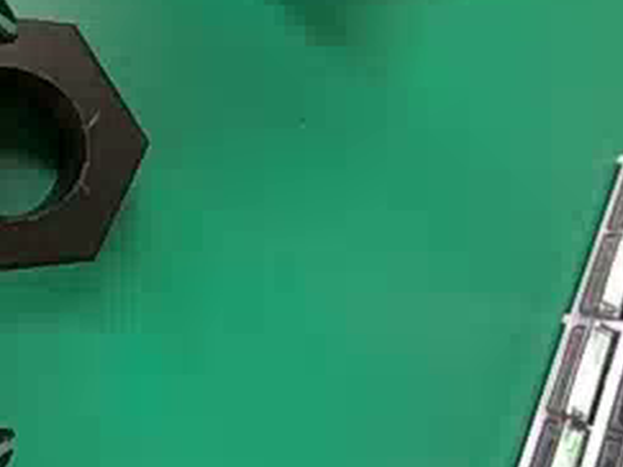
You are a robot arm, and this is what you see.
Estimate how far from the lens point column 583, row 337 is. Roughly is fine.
Maybe 44 centimeters.
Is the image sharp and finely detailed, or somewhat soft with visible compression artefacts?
Somewhat soft, with compression artefacts
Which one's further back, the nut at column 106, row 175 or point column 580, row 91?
Point column 580, row 91, by depth.
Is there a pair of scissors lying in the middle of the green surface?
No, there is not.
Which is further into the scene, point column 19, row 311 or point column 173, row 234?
Point column 173, row 234 is farther.
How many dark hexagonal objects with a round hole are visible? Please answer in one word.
One
